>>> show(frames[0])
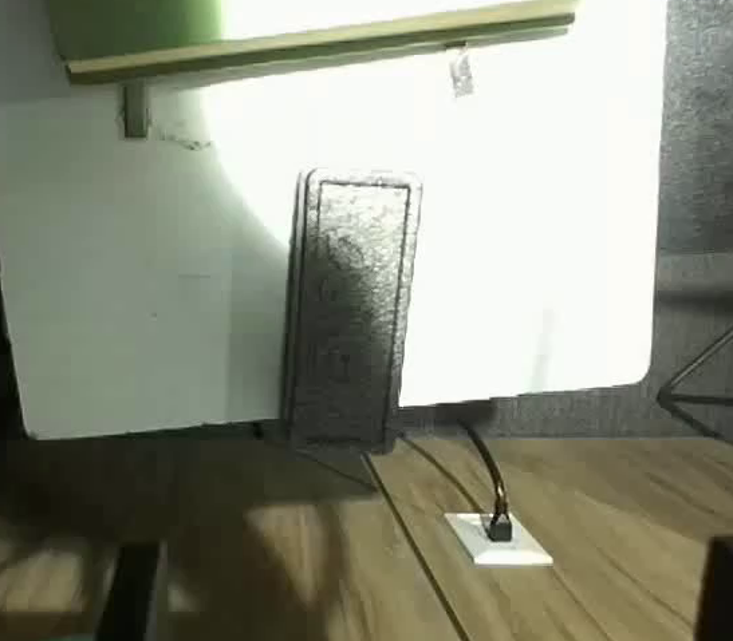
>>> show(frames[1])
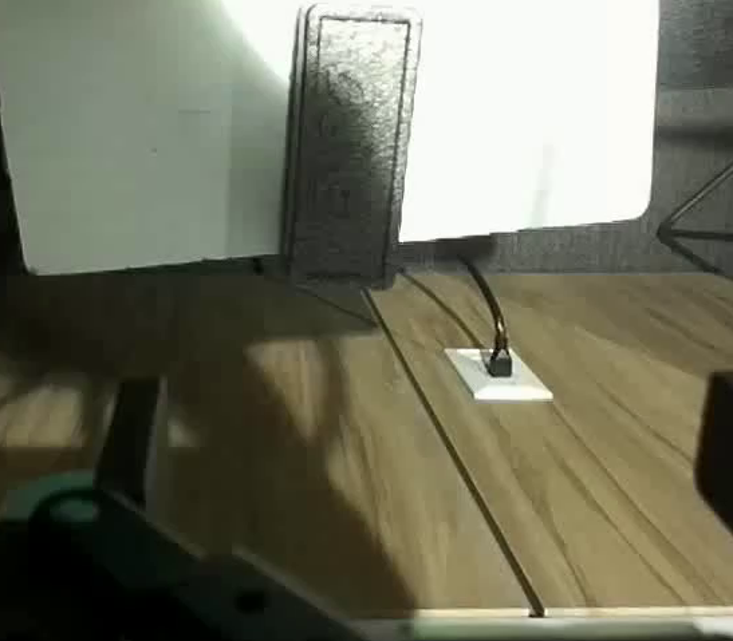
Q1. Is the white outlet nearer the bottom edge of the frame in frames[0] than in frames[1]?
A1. Yes.

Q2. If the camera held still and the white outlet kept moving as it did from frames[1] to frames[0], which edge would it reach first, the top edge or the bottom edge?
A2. The bottom edge.

